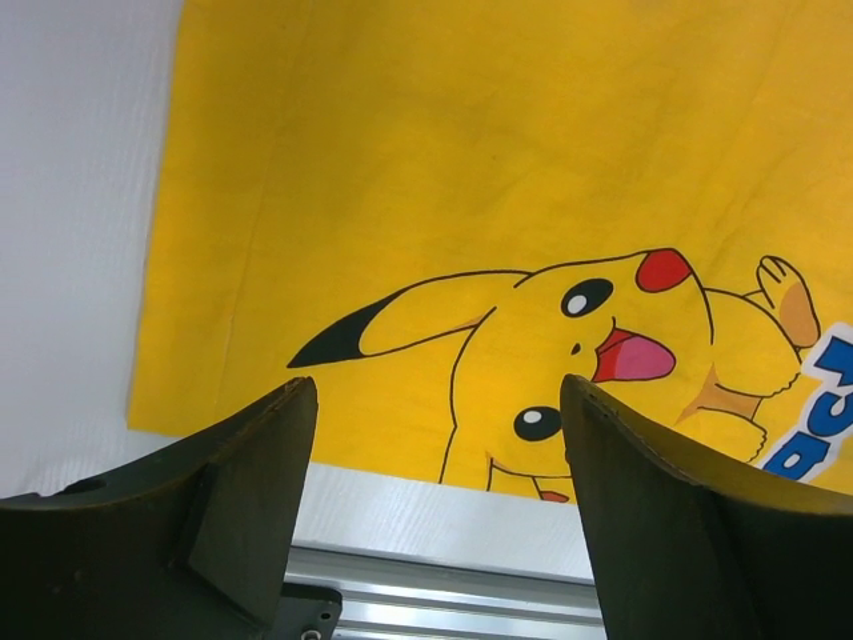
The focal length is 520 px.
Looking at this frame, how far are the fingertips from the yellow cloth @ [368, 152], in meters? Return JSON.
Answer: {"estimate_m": 0.129}
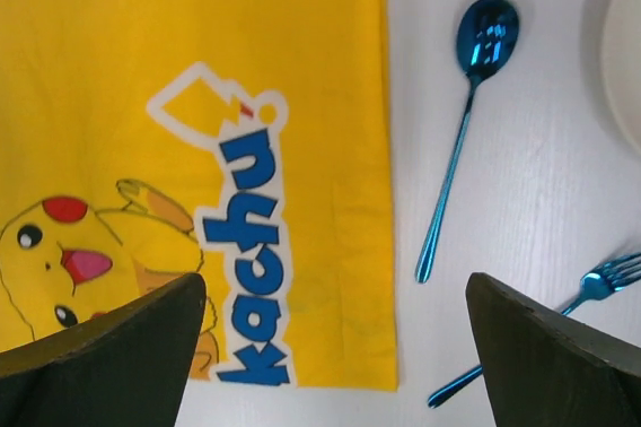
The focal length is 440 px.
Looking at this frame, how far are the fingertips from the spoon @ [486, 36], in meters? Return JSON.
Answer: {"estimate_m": 0.210}
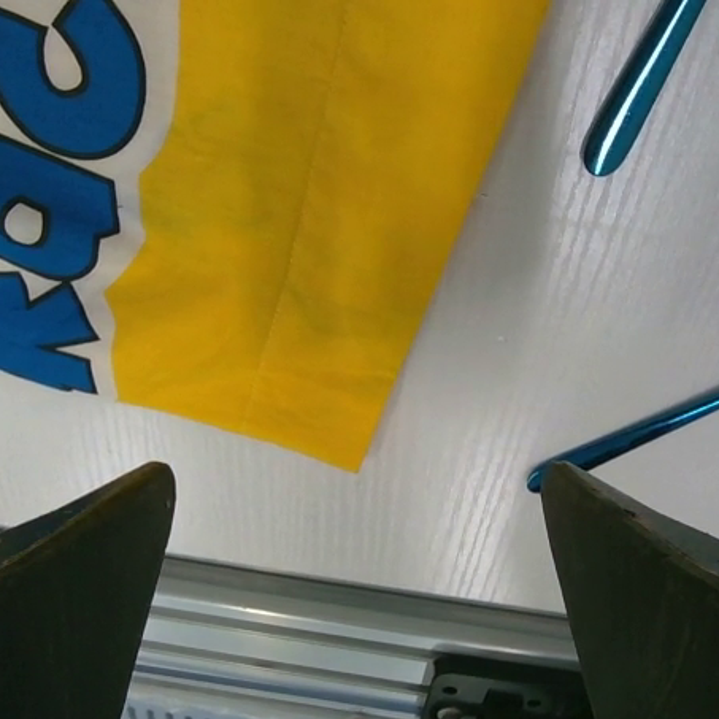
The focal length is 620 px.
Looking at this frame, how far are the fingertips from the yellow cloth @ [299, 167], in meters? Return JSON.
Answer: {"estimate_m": 0.083}
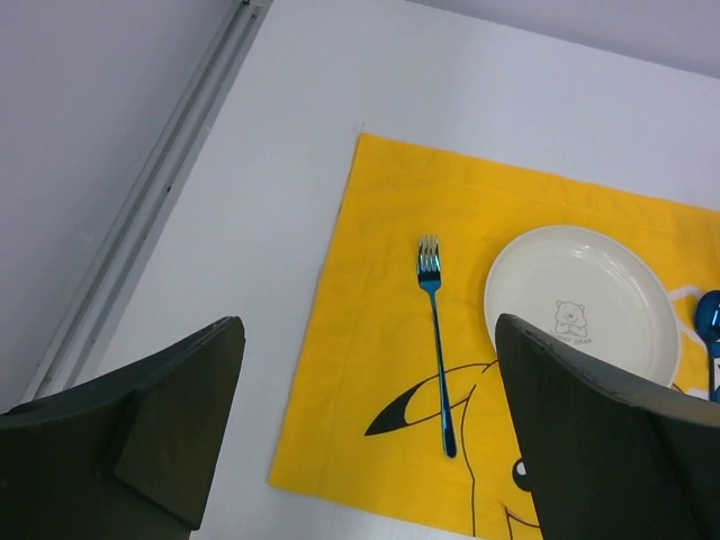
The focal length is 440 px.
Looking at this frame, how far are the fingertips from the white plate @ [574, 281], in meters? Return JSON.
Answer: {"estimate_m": 0.382}
